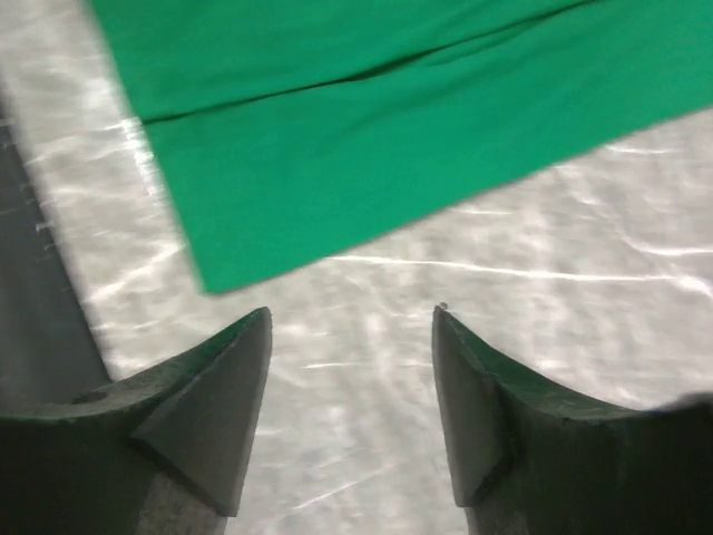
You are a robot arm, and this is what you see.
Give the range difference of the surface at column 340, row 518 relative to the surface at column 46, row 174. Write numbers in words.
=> Two inches.
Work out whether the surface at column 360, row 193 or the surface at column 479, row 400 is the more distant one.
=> The surface at column 360, row 193.
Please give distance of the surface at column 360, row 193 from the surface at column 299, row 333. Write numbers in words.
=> Four inches.
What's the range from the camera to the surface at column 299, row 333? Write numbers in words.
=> Twelve inches.
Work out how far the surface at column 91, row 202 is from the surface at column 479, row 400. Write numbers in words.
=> Eleven inches.
